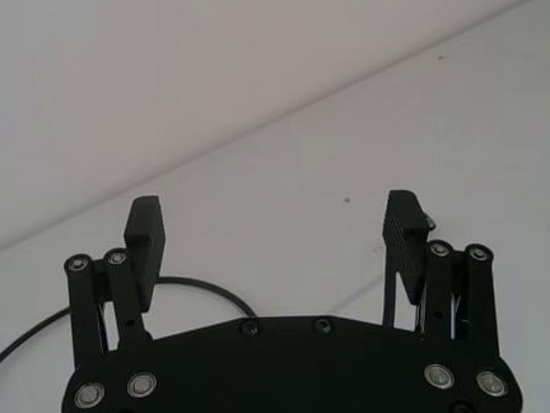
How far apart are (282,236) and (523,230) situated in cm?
18.9

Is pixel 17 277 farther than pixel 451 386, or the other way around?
pixel 17 277

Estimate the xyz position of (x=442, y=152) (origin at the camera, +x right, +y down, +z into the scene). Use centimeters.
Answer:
(16.2, -5.3, 48.7)

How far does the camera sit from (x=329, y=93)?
632 millimetres

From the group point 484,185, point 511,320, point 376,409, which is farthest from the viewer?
point 484,185

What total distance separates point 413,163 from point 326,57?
201 mm

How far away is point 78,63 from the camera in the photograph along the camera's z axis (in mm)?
432

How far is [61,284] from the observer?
431mm

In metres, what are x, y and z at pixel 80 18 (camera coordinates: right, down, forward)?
(-0.168, -0.162, 0.418)

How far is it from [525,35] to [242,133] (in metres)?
0.396

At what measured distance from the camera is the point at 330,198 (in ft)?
1.536

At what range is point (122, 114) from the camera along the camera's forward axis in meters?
0.477

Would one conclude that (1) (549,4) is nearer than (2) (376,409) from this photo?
No

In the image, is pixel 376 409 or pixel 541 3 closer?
pixel 376 409

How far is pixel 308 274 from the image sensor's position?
395 millimetres

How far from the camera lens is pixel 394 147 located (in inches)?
20.16

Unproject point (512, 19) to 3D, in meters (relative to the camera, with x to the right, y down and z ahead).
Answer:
(0.335, -0.264, 0.700)

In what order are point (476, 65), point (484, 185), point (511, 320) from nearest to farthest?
1. point (511, 320)
2. point (484, 185)
3. point (476, 65)

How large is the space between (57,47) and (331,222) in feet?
0.919

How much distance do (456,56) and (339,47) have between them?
15.8 centimetres

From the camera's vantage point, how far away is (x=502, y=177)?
0.439m

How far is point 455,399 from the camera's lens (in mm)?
99

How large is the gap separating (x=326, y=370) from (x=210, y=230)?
0.350 meters
